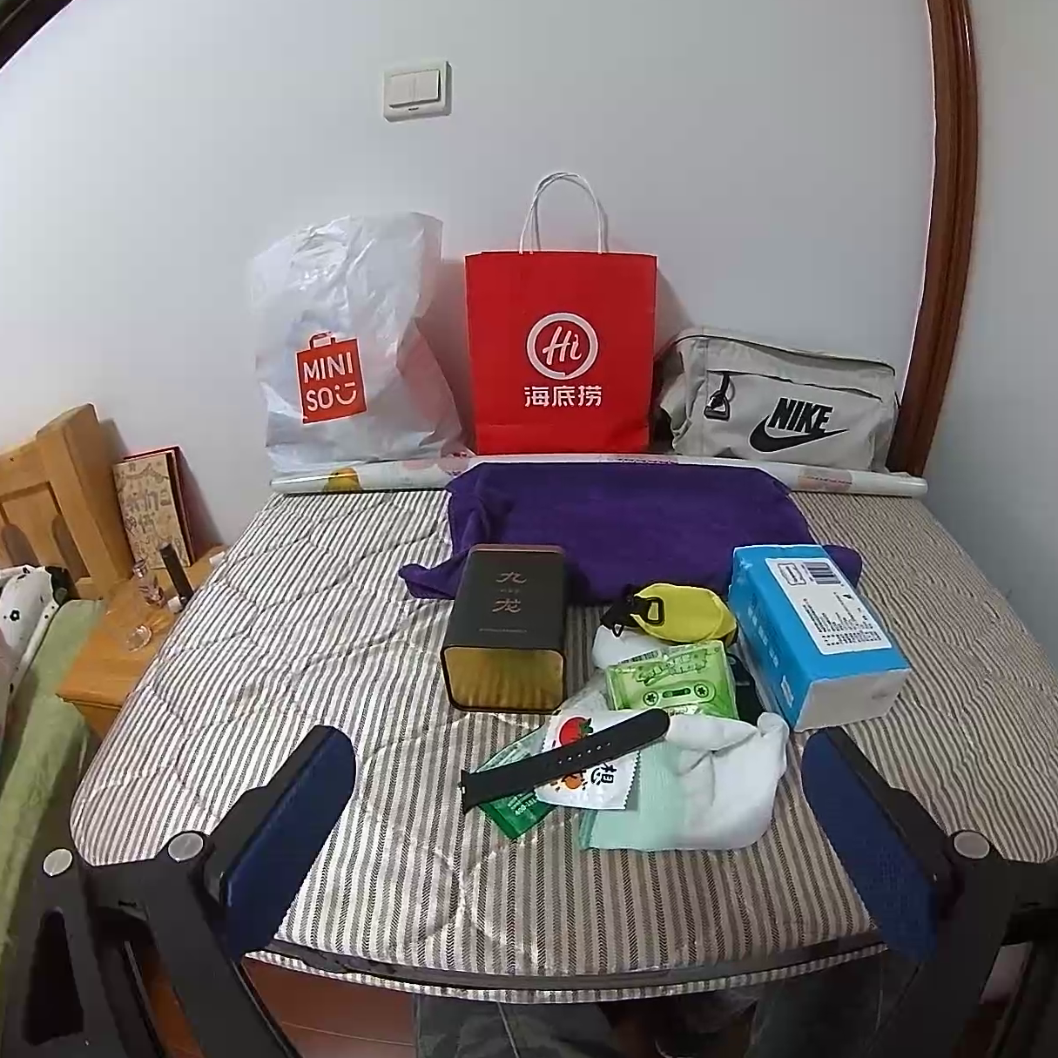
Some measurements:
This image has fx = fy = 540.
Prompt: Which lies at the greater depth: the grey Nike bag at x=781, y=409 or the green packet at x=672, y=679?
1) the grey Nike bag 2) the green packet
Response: 1

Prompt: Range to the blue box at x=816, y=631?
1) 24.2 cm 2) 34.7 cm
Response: 2

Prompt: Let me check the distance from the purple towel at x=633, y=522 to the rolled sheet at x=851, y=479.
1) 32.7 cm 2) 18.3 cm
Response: 1

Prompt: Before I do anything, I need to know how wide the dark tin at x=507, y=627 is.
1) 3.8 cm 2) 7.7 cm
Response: 2

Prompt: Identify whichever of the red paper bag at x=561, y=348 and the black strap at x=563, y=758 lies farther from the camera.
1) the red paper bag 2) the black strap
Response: 1

